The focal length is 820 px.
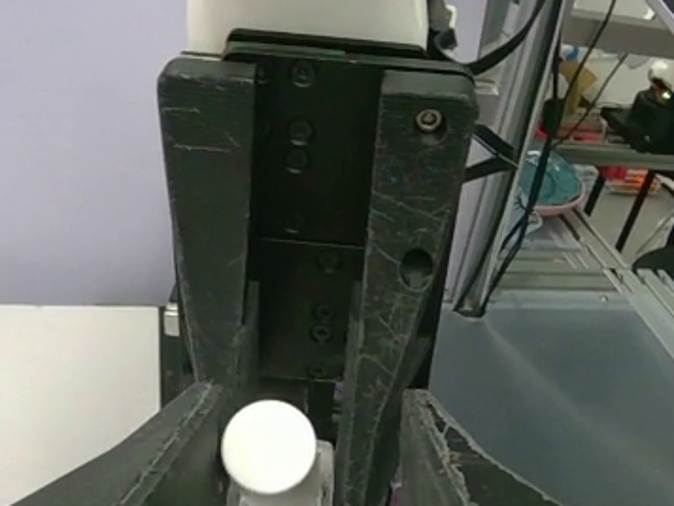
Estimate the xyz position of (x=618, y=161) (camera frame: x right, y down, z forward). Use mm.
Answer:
(460, -148, 1346)

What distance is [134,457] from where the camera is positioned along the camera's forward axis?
0.10 m

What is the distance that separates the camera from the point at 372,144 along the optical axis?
20.2 cm

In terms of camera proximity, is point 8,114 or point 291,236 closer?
point 291,236

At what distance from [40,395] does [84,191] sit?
0.21 metres

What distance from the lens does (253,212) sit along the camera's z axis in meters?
0.20

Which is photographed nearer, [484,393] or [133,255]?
[484,393]

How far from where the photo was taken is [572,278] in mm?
987

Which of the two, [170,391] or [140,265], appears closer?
[170,391]

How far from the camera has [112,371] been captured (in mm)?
720

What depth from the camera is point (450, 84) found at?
18.7 centimetres

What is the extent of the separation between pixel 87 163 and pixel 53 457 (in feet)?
0.94

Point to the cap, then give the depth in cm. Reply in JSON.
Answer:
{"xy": [270, 448], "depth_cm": 13.3}

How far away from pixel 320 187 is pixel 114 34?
0.57m

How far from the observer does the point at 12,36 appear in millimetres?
703

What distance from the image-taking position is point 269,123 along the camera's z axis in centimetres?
20.2

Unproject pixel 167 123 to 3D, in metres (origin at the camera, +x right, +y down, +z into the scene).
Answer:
(-0.038, -0.029, 0.187)

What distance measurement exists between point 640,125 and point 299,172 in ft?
4.35
